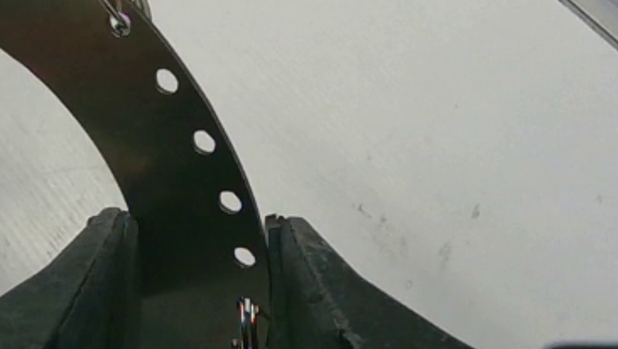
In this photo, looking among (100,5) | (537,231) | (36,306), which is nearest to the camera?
(36,306)

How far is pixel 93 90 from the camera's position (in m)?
0.117

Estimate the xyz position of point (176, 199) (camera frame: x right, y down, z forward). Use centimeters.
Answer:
(-2.3, 0.4, 12.5)

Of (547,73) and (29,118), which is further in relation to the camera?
(547,73)

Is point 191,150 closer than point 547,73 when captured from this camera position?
Yes

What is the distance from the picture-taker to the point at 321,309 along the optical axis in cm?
9.2

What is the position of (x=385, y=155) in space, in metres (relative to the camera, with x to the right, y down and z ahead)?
(0.045, -0.012, 0.449)

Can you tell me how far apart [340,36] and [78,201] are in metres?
0.194

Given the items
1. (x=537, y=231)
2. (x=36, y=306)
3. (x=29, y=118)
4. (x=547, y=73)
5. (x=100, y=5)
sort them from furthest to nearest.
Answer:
(x=547, y=73), (x=537, y=231), (x=29, y=118), (x=100, y=5), (x=36, y=306)

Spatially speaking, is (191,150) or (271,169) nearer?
(191,150)

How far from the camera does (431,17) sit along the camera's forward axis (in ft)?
1.598

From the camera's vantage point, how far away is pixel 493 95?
0.476 metres

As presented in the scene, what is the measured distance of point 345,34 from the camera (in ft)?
1.550

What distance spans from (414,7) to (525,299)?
0.638 feet

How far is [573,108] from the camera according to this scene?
482mm

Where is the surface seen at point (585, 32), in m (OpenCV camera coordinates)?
(0.180, -0.094, 0.503)

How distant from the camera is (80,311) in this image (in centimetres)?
8.8

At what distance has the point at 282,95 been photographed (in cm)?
45.0

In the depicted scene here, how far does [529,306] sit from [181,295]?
33.5 cm

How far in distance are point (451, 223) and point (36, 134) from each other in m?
0.249

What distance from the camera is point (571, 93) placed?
486mm

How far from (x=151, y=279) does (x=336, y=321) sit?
6.0cm

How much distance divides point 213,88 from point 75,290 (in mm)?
359
